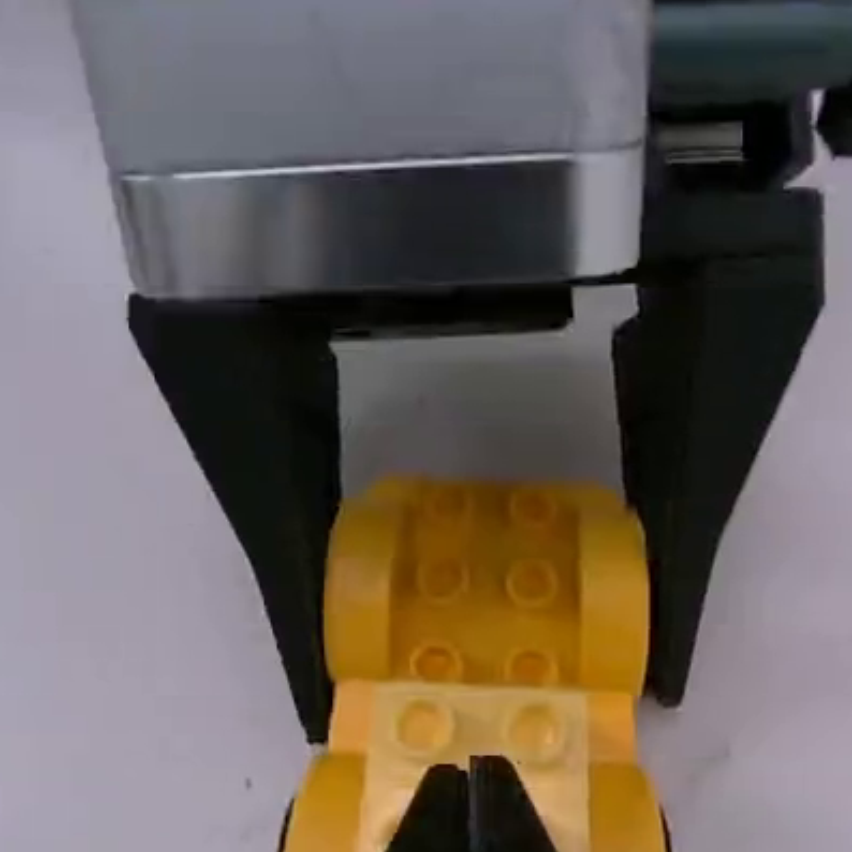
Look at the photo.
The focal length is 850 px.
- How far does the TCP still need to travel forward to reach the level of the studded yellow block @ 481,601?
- ~4.6 cm
